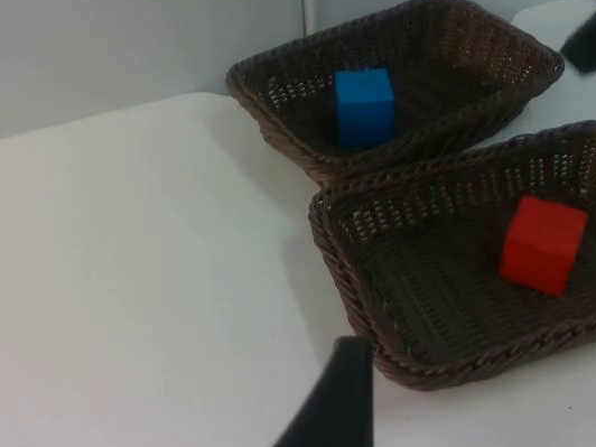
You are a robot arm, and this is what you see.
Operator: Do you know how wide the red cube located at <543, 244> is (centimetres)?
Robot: 4.9 cm
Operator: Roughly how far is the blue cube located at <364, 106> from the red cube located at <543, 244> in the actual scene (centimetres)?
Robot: 20.9 cm
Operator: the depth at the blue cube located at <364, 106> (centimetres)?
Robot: 61.7 cm
